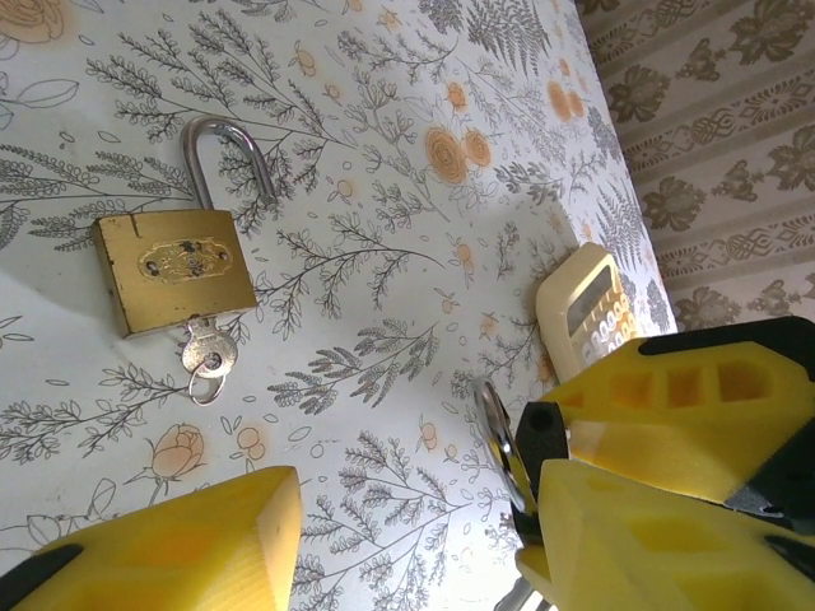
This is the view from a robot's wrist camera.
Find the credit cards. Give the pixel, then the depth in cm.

No credit cards in view

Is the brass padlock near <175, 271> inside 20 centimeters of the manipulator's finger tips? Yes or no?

Yes

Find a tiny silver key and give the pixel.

<204, 357>

